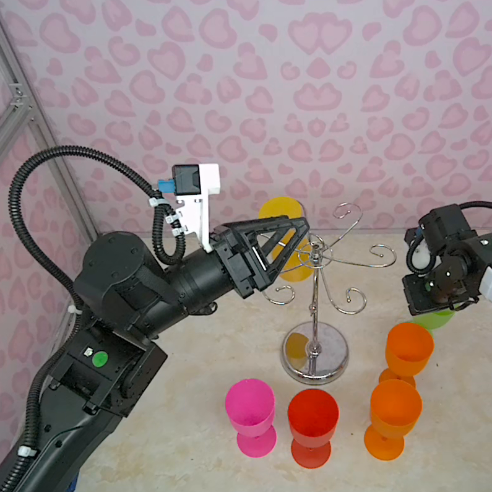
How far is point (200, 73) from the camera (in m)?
0.938
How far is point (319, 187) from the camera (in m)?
1.161
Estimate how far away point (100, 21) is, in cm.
86.2
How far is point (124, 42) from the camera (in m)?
0.891
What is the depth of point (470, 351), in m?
1.007
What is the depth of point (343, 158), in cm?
109.4
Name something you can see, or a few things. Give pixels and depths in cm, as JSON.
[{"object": "red plastic wine glass", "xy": [313, 414], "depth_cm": 76.1}, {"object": "pink plastic wine glass", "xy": [251, 406], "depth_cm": 79.3}]
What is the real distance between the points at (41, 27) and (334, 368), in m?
0.867
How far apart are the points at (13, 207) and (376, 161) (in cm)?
84.2
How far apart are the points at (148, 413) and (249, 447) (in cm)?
21.8
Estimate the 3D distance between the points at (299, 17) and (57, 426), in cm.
79.5
